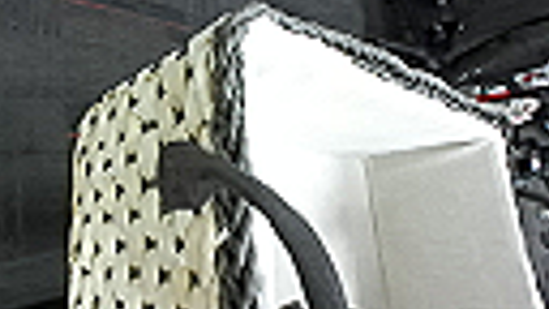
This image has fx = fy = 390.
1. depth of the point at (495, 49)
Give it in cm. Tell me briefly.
The z-distance from the camera to the point at (495, 49) is 141.4 centimetres.
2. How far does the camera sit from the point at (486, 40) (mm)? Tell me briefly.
From the viewpoint of this photo, the point at (486, 40) is 1422 millimetres away.
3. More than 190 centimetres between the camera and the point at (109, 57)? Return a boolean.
False
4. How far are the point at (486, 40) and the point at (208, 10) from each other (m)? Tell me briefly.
The point at (208, 10) lies at a distance from the point at (486, 40) of about 0.982 metres.
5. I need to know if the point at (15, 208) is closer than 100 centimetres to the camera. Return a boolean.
True
